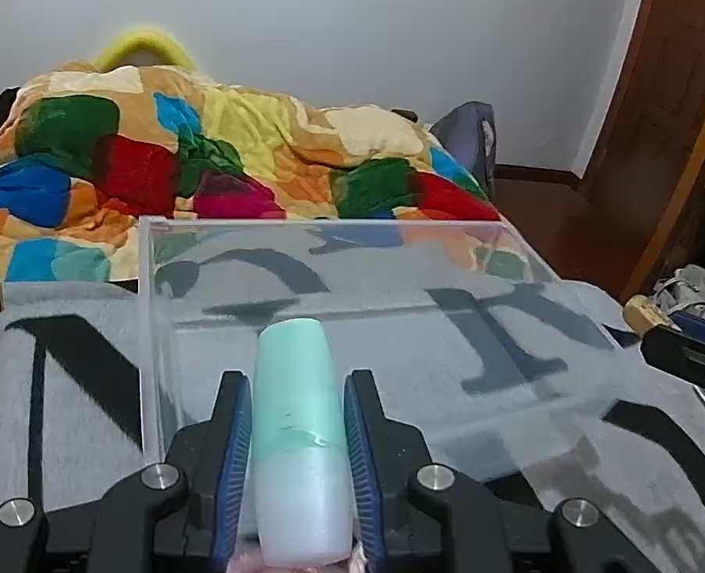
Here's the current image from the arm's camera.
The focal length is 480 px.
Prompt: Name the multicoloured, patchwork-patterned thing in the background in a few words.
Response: A colourful blanket

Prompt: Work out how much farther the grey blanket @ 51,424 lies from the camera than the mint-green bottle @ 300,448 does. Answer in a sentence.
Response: Compared with the mint-green bottle @ 300,448, the grey blanket @ 51,424 is farther from the lens by 97 mm.

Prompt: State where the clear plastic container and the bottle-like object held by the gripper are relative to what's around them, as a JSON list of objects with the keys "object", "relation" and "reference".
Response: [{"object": "clear plastic container", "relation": "on", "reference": "grey and black cloth"}, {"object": "bottle-like object", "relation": "between", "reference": "gripper fingers"}]

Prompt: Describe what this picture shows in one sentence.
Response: A black gripper with blue-lined fingers holds a mint-green and white bottle-like object in front of a clear plastic container on a grey and black cloth, with a colourful patchwork-patterned blanket, a grey wall and a brown door behind.

